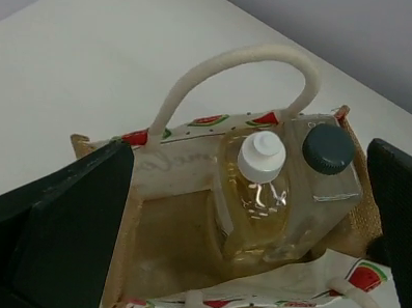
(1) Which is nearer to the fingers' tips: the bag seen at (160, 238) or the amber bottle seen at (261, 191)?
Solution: amber bottle
